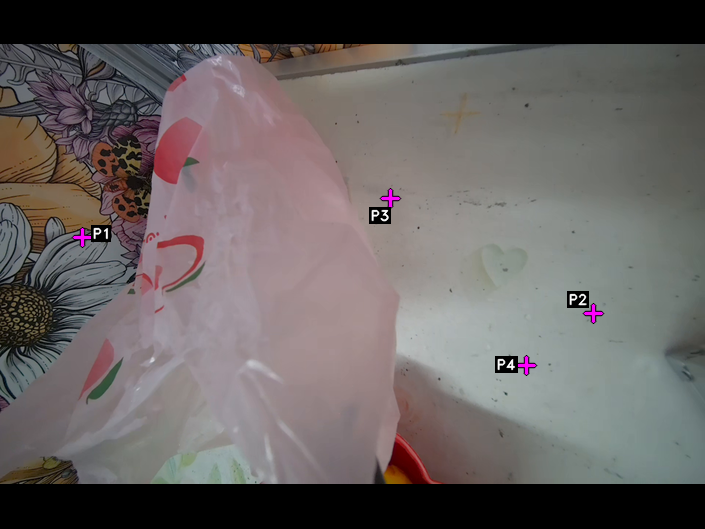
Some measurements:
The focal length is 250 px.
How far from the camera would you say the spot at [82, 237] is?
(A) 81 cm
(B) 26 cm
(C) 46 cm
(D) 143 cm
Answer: C
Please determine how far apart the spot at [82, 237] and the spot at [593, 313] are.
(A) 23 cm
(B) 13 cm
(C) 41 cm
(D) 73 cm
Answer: D
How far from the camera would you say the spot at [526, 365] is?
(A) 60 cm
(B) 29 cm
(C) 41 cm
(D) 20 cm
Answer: D
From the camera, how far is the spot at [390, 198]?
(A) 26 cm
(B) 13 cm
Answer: A
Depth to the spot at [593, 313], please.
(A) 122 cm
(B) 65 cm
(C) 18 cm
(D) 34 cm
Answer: C
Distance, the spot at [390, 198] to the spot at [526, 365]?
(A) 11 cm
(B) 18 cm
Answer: B
